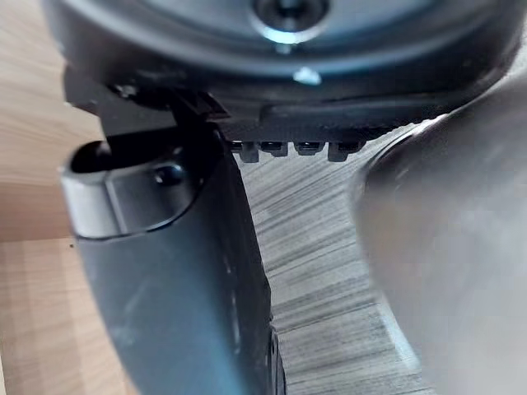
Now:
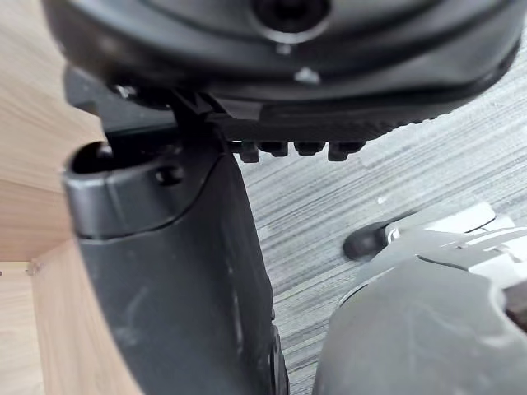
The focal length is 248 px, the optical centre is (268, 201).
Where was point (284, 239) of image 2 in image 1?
[281, 220]
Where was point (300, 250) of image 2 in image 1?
[294, 231]
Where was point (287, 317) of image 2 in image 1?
[284, 287]
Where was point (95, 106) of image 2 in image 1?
on the gripper
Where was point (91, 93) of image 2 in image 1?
on the gripper
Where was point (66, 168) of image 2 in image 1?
on the gripper
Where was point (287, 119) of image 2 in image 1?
on the gripper
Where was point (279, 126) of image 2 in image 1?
on the gripper
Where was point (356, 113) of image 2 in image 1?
on the gripper
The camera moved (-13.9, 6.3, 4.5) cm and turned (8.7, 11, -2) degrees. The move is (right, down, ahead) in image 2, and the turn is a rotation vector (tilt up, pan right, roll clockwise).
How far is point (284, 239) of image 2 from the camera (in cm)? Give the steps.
Same point in image 1: (281, 220)
Lens distortion: small
With the camera's turn undone = (281, 220) rotated by (-8.7, -11, 2) degrees = (231, 259)
Parallax in x = 231 - 284 = -53 px
Pixels from centre = 231 - 268 = -37 px
Depth = (focal length * move right - pixels from centre * move ahead) / parallax = (248 * (-13.9) - (-37) * 4.5) / (-53) = (-3447.2 - (-166.5)) / (-53) = -3280.7 / (-53) = 61.9 cm
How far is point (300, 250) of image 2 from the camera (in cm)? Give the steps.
Same point in image 1: (294, 231)
Lens distortion: small
With the camera's turn undone = (294, 231) rotated by (-8.7, -11, 2) degrees = (244, 270)
Parallax in x = 244 - 300 = -56 px
Pixels from centre = 244 - 268 = -24 px
Depth = (focal length * move right - pixels from centre * move ahead) / parallax = (248 * (-13.9) - (-24) * 4.5) / (-56) = (-3447.2 - (-108)) / (-56) = -3339.2 / (-56) = 59.6 cm
